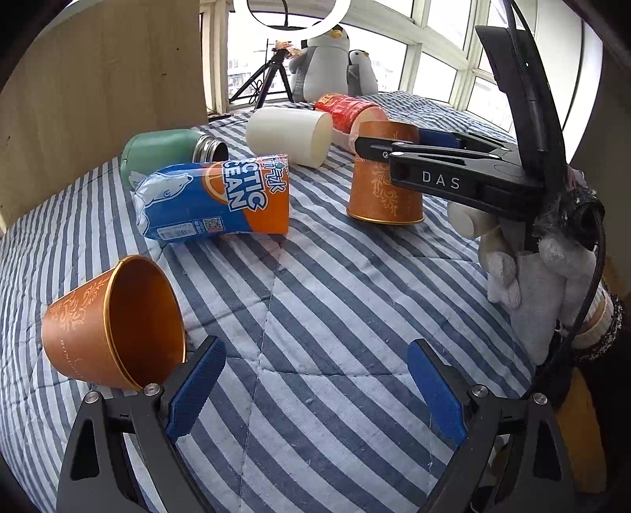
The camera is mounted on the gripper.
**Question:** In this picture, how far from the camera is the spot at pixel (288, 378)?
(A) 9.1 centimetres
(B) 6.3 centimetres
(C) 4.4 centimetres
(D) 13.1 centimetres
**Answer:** D

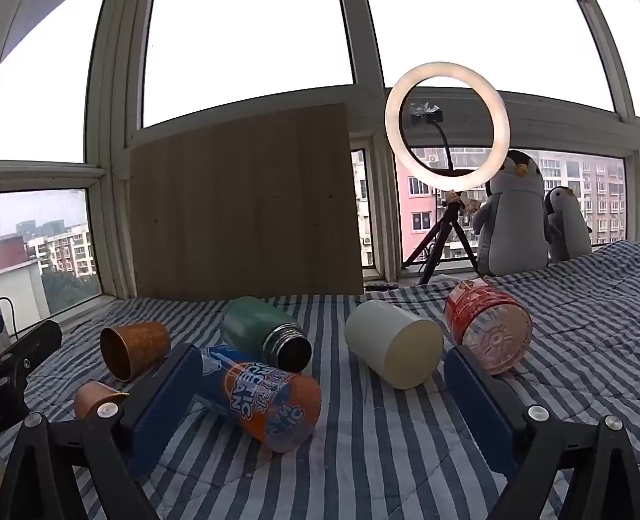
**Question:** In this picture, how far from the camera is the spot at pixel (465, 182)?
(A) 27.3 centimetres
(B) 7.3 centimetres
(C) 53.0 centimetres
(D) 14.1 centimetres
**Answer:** C

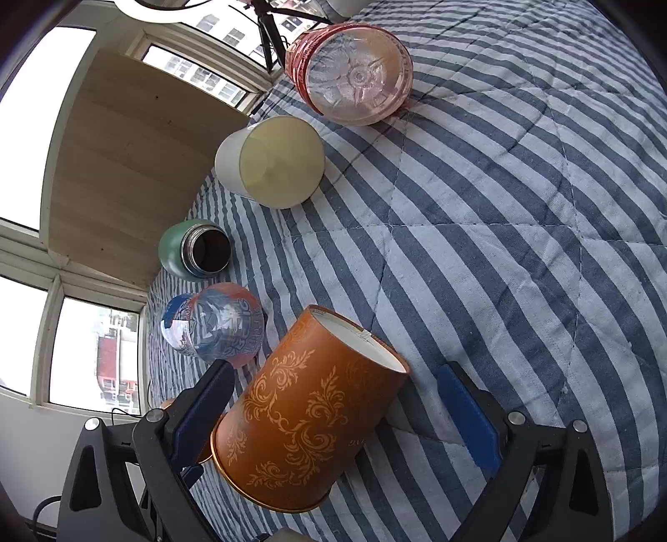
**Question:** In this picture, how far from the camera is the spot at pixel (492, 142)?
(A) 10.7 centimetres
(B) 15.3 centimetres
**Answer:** A

